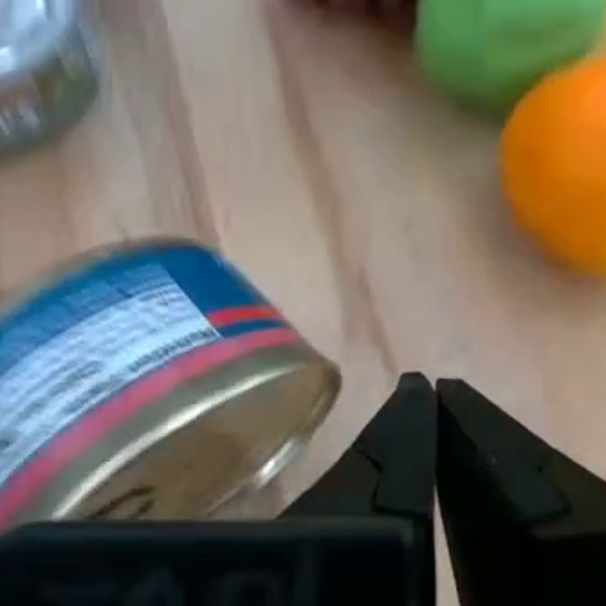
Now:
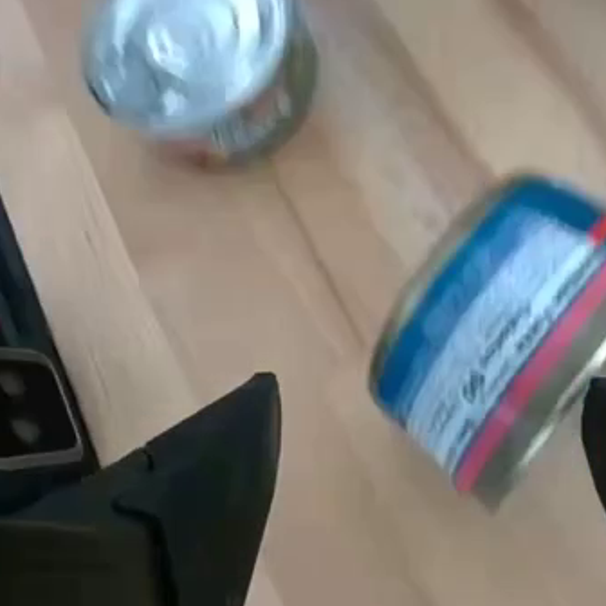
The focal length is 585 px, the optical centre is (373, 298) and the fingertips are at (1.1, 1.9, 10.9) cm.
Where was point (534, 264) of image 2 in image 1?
[127, 326]
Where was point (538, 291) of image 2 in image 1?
[114, 354]
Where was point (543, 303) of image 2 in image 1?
[114, 368]
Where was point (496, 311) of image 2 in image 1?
[61, 361]
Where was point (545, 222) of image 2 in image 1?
[170, 289]
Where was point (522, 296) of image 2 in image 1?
[94, 355]
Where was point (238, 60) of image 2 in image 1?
out of view
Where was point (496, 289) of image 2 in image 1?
[69, 341]
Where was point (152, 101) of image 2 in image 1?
out of view
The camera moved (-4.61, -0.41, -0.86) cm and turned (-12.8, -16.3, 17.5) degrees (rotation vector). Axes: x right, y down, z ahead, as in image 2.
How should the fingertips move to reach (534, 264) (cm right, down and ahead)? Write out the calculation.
Same point in image 1: (127, 326)
Lens distortion: small
With the camera's turn undone = (127, 326) rotated by (12.8, 16.3, -17.5) degrees = (303, 242)
Disparity in x = 303 - 534 = -231 px
Pixels from centre = 303 - 373 = -70 px
Depth = (focal length · move right - pixels from centre · move ahead) / disparity = (585 · (-4.61) - (-70) · (-0.86)) / (-231) = (-2696.85 - 60.2) / (-231) = -2757.05 / (-231) = 11.9 cm
Right of the camera = (x - centre x) · depth / focal length = (534 - 373) · 11.9 / 585 = 3.3 cm
Down from the camera = (y - centre y) · depth / focal length = (264 - 298) · 11.9 / 585 = -0.7 cm
From the fingertips = (right, down, depth) - fingertips = (3.3, -0.7, 11.9) - (1.1, 1.9, 10.9) = (2.2, -2.6, 1.0) cm
Between the fingers? no
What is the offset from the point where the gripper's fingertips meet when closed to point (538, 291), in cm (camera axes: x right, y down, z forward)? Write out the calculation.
Same point in image 1: (114, 354)
Lens distortion: small
With the camera's turn undone = (114, 354) rotated by (12.8, 16.3, -17.5) degrees = (301, 270)
Disparity in x = 301 - 538 = -237 px
Pixels from centre = 301 - 373 = -72 px
Depth = (focal length · move right - pixels from centre · move ahead) / disparity = (585 · (-4.61) - (-72) · (-0.86)) / (-237) = (-2696.85 - 61.92) / (-237) = -2758.77 / (-237) = 11.6 cm
Right of the camera = (x - centre x) · depth / focal length = (538 - 373) · 11.6 / 585 = 3.3 cm
Down from the camera = (y - centre y) · depth / focal length = (291 - 298) · 11.6 / 585 = -0.1 cm
From the fingertips = (right, down, depth) - fingertips = (3.3, -0.1, 11.6) - (1.1, 1.9, 10.9) = (2.2, -2.0, 0.7) cm
Between the fingers? maybe
